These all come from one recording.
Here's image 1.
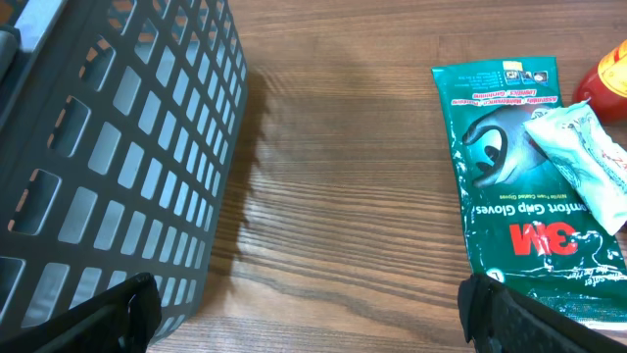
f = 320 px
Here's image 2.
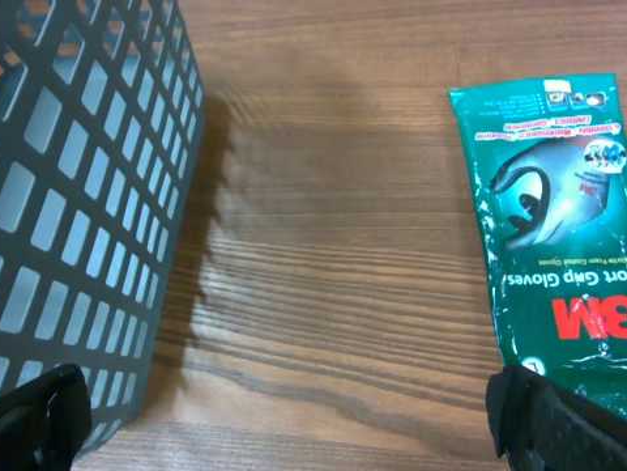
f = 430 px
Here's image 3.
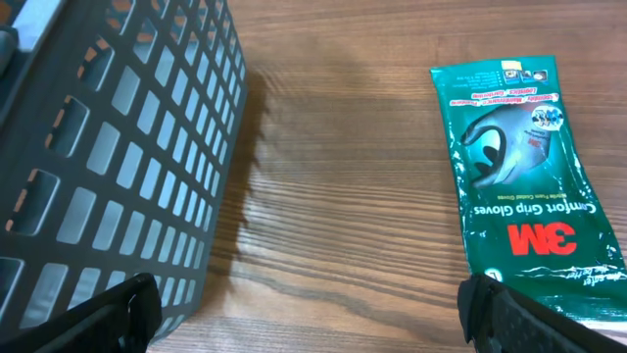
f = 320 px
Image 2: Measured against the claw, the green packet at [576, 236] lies right.
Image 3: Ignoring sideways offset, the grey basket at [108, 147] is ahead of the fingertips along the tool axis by 3.5 inches.
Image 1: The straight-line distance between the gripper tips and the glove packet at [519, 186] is 12.2 inches.
